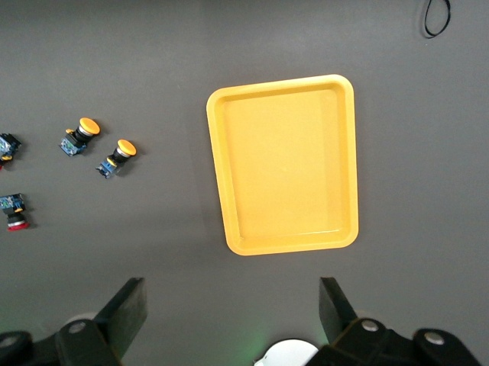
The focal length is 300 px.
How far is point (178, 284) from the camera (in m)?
0.671
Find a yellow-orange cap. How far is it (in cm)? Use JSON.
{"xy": [89, 125], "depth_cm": 56.8}
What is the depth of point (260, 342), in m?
0.696
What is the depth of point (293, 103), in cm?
55.4
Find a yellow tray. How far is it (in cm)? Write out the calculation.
Location: (283, 135)
Edges: (277, 81), (296, 251)
Apparent span = √((296 − 277)² + (251 − 81)²) = 171 px
Real span ≈ 33.4 cm
Depth = focal length × real span ÷ apparent span = 300 × 33.4 ÷ 171 = 58.6 cm
